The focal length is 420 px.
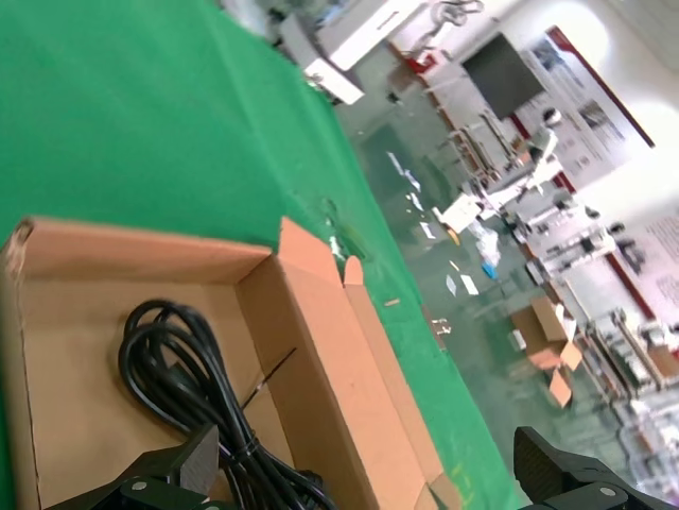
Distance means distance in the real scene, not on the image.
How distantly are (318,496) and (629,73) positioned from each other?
7.059 meters

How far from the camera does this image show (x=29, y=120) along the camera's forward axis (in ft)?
0.929

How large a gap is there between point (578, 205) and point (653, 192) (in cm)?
89.2

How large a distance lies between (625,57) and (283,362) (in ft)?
23.180

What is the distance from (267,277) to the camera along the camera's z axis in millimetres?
338

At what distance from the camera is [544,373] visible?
13.089ft

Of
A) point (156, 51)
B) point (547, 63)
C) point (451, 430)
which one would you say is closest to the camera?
point (156, 51)

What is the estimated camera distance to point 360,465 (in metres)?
0.288

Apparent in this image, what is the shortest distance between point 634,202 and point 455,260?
3.757 m

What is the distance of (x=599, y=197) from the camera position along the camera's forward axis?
5875 millimetres

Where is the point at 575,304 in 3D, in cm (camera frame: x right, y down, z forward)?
(336.4, 67.0, 593.9)

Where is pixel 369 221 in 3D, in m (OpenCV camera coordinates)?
(0.045, -0.058, 0.669)

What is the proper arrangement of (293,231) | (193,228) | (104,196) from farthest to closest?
(293,231)
(193,228)
(104,196)

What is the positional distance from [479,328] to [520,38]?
5.133 m

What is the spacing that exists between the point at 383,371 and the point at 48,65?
0.419 meters

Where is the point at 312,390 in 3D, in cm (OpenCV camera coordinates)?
(-2.2, 9.9, 31.0)

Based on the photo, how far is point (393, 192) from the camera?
3338 millimetres

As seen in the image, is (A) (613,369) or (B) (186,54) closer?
(B) (186,54)

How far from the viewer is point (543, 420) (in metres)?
3.368

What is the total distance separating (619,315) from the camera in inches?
217.01

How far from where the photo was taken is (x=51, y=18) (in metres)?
0.346

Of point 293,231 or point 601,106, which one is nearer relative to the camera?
point 293,231

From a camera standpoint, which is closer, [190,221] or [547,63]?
[190,221]
